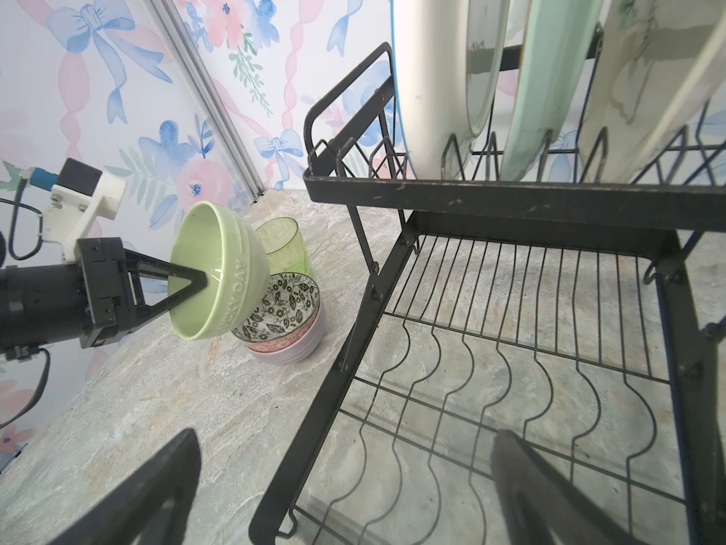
1. If you cut the photo in half but wanted to keep the pale green bowl near x=201, y=251, which half would you keep, right or left?
left
2. Would pulling the pale green bowl near x=201, y=251 to the left bring it closer to the centre of the photo?
no
